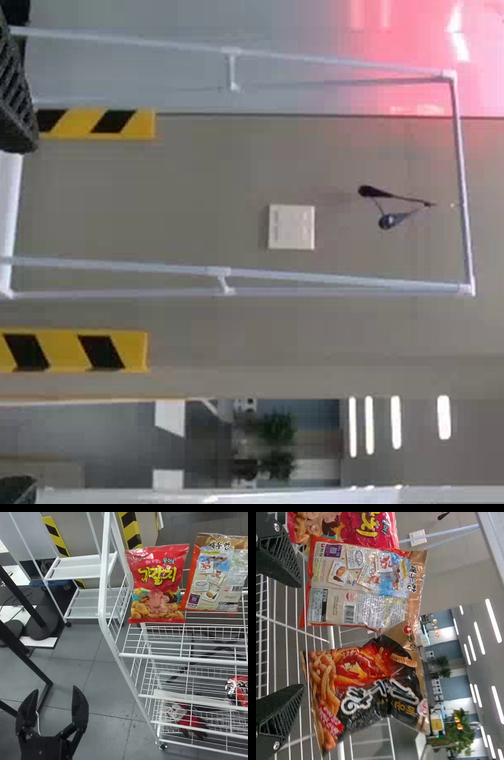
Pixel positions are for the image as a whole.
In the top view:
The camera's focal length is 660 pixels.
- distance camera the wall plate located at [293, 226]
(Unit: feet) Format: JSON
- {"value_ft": 5.6}
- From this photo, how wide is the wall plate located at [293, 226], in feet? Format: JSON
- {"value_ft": 0.4}
